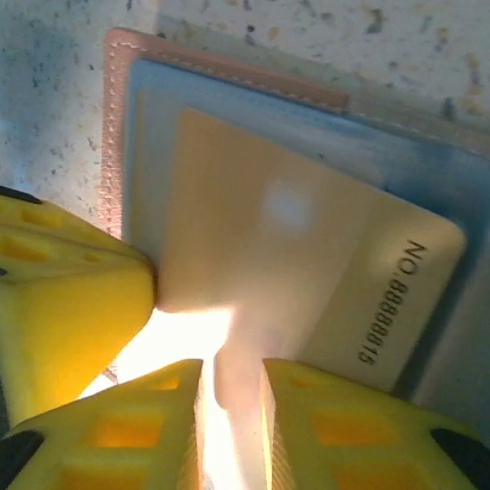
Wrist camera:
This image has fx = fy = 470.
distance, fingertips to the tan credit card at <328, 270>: 3.3 cm
